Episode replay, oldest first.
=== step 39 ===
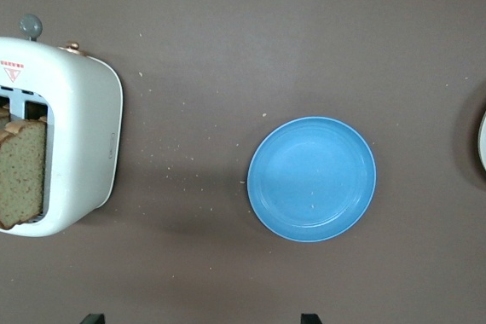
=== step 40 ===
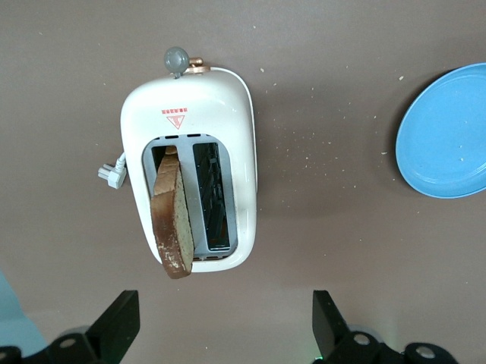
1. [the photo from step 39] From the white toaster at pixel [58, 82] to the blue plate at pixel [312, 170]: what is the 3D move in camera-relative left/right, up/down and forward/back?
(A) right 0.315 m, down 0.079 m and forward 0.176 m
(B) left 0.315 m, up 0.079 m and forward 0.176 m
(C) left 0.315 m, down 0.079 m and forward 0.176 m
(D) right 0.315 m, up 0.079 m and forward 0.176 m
(A) right 0.315 m, down 0.079 m and forward 0.176 m
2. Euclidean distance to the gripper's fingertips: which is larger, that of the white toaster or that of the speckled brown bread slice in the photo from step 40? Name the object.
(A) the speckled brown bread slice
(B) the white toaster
(B) the white toaster
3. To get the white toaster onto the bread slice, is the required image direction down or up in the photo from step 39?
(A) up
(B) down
(B) down
